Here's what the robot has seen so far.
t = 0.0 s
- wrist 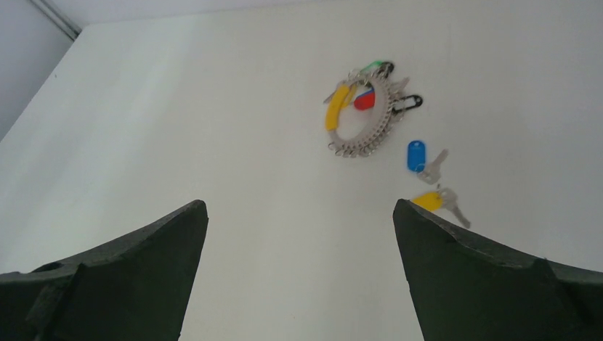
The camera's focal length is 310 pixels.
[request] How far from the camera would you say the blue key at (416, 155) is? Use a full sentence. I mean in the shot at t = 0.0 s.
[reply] In camera coordinates, the blue key at (416, 155) has a depth of 403 mm.
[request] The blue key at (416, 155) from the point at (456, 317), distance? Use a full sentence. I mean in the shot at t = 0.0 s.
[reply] Taking depth into account, the blue key at (416, 155) and the point at (456, 317) are 336 mm apart.
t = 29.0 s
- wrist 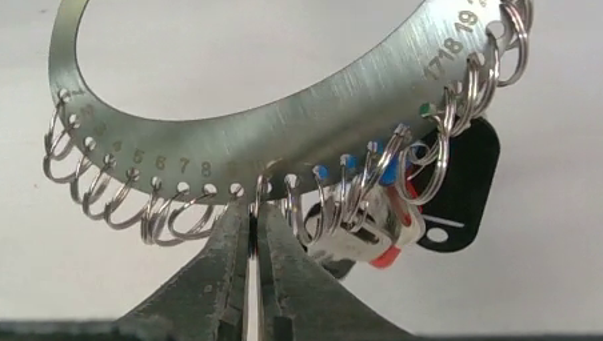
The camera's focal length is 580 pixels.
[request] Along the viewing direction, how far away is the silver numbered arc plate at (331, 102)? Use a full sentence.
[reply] From the viewpoint of this photo, the silver numbered arc plate at (331, 102) is 136 mm away.
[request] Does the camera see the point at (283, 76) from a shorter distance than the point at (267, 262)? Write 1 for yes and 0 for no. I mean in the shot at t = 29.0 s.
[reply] 0
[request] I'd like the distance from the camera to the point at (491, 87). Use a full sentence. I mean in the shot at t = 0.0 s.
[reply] From the lens, the point at (491, 87) is about 426 mm away.
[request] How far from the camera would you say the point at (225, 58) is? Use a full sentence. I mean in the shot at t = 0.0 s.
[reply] From where the picture was taken, the point at (225, 58) is about 601 mm away.
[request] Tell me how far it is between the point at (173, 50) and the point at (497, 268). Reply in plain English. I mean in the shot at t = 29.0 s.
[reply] Straight-line distance, the point at (173, 50) to the point at (497, 268): 257 mm.
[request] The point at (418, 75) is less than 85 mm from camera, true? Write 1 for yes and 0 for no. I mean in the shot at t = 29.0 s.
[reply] 0
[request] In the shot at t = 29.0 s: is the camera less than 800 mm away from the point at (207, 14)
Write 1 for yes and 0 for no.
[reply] 1
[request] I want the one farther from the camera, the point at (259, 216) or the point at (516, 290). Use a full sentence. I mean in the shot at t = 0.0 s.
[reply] For the point at (259, 216) versus the point at (516, 290), the deeper object is the point at (259, 216).
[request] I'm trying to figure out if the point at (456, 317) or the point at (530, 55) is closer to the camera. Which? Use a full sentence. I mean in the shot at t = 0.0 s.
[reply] For the point at (456, 317) versus the point at (530, 55), closer to the camera is the point at (456, 317).
